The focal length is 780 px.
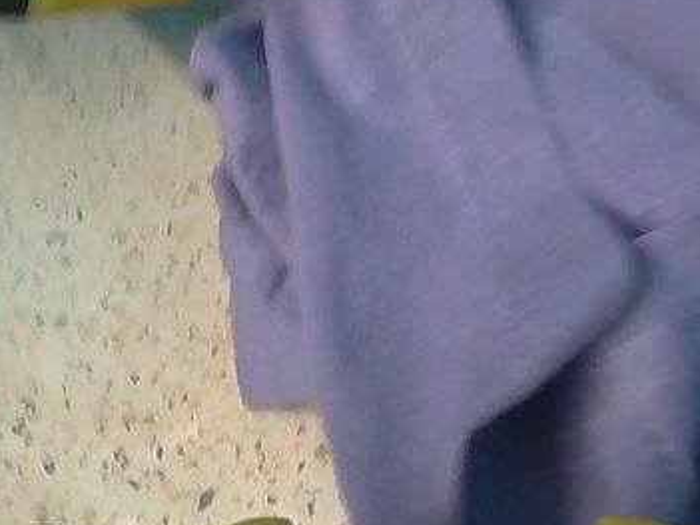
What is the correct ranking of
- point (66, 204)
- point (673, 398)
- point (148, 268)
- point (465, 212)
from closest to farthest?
1. point (673, 398)
2. point (465, 212)
3. point (148, 268)
4. point (66, 204)

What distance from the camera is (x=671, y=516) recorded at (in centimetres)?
11.5

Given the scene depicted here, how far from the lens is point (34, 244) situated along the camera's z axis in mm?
243

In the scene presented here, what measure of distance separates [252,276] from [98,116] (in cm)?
11.5

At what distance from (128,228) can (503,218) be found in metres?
0.126

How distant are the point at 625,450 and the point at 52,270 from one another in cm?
17.6

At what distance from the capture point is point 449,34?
161mm

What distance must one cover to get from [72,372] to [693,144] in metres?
0.166

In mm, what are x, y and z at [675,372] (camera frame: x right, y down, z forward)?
(51, 17, 118)

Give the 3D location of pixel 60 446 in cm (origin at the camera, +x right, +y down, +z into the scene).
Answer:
(-7.4, 4.7, 20.8)

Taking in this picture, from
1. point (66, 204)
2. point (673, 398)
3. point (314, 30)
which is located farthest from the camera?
point (66, 204)

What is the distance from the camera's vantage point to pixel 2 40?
11.52 inches

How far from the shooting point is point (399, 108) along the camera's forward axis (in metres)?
0.160

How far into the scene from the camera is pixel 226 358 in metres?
0.200

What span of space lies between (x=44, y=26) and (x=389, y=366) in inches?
8.41

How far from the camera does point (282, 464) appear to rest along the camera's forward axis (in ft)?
0.599

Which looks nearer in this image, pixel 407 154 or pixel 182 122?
pixel 407 154

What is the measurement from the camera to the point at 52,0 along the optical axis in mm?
153

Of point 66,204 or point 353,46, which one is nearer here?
point 353,46

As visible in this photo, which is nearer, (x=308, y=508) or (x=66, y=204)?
(x=308, y=508)

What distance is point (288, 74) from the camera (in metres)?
0.163

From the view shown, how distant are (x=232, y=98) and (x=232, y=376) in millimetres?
70

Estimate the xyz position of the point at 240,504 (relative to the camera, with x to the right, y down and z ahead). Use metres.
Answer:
(-0.025, 0.055, 0.182)
